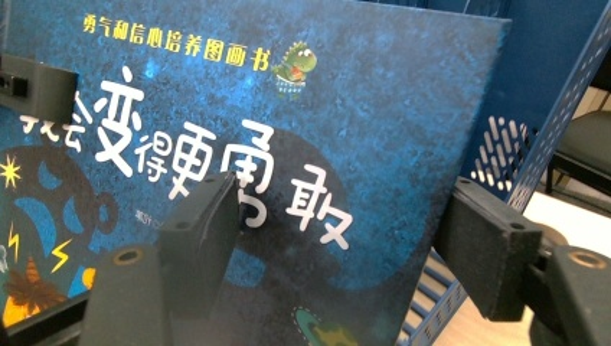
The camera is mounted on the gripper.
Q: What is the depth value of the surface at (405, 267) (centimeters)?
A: 10.6 centimeters or so.
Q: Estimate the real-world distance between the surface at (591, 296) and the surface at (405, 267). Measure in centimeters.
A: That's roughly 5.6 centimeters.
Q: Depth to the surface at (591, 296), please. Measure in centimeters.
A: Around 5.2 centimeters.
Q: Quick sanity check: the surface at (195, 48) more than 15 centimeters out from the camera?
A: Nope
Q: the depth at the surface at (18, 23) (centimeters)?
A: About 14.9 centimeters from the camera.
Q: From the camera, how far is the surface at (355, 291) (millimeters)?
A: Depth: 112 millimeters.
